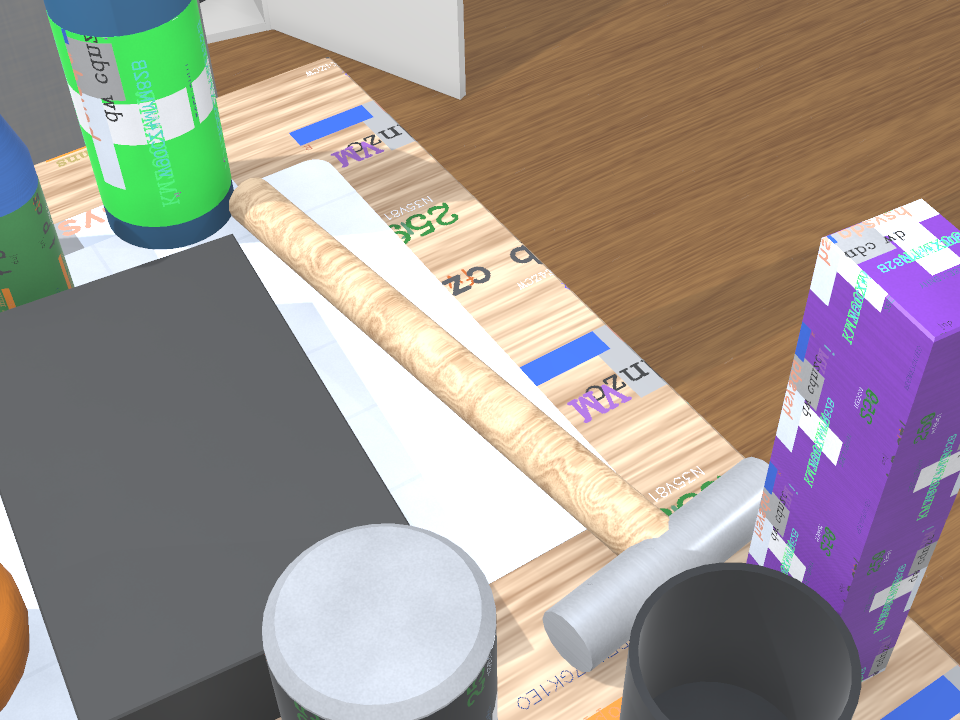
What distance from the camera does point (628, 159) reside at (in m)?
1.731

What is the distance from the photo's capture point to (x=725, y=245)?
1611mm

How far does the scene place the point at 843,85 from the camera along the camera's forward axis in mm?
1839

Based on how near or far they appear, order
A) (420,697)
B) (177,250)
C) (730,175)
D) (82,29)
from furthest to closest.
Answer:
(730,175) → (177,250) → (82,29) → (420,697)

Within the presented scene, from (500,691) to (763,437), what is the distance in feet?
3.166

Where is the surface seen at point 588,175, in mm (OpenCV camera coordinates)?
(143, -242, 1709)

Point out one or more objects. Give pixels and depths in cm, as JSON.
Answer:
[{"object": "box", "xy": [869, 425], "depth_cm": 37.3}]

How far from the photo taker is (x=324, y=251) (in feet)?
2.006

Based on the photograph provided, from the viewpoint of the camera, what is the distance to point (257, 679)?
45.1 cm

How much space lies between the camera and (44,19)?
91.3 cm

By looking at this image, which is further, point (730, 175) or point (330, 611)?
point (730, 175)

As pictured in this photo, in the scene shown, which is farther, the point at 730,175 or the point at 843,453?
the point at 730,175

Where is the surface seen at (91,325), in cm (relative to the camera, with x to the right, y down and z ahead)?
(-16.4, -1.5, 55.1)

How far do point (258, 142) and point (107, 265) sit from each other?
0.117m

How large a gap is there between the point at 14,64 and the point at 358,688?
71.1 centimetres

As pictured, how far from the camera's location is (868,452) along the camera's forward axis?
1.240 ft

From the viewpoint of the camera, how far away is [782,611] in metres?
0.433

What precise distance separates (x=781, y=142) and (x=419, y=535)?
1.475 meters
